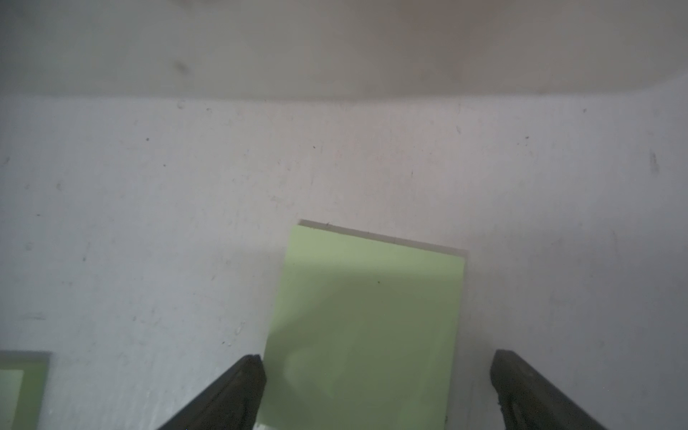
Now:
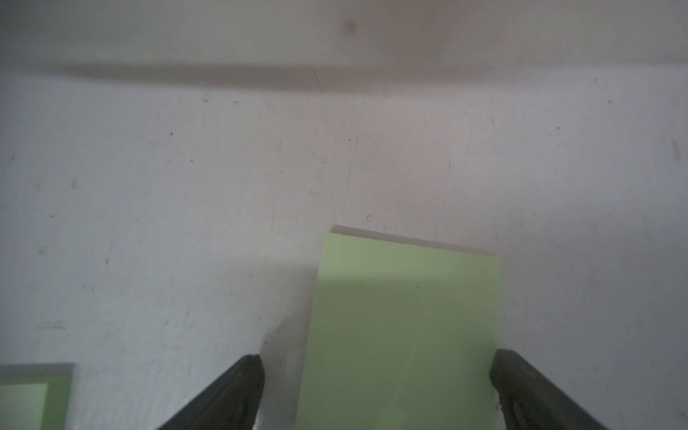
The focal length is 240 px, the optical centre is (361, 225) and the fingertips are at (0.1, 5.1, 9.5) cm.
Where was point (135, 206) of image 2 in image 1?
[111, 207]
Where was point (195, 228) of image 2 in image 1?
[165, 229]
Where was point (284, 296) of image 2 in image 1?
[244, 298]
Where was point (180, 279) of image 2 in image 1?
[149, 277]
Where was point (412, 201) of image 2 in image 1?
[373, 208]
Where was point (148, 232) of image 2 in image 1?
[122, 232]
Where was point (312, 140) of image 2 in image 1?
[278, 147]
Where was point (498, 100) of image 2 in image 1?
[466, 109]
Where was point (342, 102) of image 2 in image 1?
[308, 110]
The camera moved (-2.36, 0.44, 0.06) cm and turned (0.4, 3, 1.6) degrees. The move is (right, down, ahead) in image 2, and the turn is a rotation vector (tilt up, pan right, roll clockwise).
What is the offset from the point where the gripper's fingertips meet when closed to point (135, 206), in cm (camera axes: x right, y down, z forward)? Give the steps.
Match in image 1: (111, 207)
Lens distortion: small
Corrected for the turn = (111, 207) rotated by (-0.4, -3, -1.6) degrees = (83, 215)
Shift in x = 83 - 135 = -52 px
Pixels from centre = 83 - 361 = -278 px
Depth = (focal length * move right - pixels from centre * move ahead) / shift = (240 * (-2.36) - (-278) * 0.06) / (-52) = (-566.4 - (-16.68)) / (-52) = -549.72 / (-52) = 10.6 cm
Right of the camera = (x - centre x) * depth / focal length = (135 - 361) * 10.6 / 240 = -10.0 cm
Down from the camera = (y - centre y) * depth / focal length = (206 - 225) * 10.6 / 240 = -0.8 cm
Offset = (right, down, depth) - fingertips = (-10.0, -0.8, 10.6) - (0.1, 5.1, 9.5) = (-10.1, -5.9, 1.1) cm
Between the fingers? no
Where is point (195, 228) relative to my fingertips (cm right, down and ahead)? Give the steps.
Match in image 1: (165, 229)
Lens distortion: small
Corrected for the turn = (165, 229) rotated by (-0.4, -3, -1.6) degrees = (143, 237)
Shift in x = 143 - 195 = -52 px
Pixels from centre = 143 - 361 = -218 px
Depth = (focal length * move right - pixels from centre * move ahead) / shift = (240 * (-2.36) - (-218) * 0.06) / (-52) = (-566.4 - (-13.08)) / (-52) = -553.32 / (-52) = 10.6 cm
Right of the camera = (x - centre x) * depth / focal length = (195 - 361) * 10.6 / 240 = -7.3 cm
Down from the camera = (y - centre y) * depth / focal length = (228 - 225) * 10.6 / 240 = 0.1 cm
Offset = (right, down, depth) - fingertips = (-7.3, 0.1, 10.6) - (0.1, 5.1, 9.5) = (-7.4, -5.0, 1.1) cm
Between the fingers? no
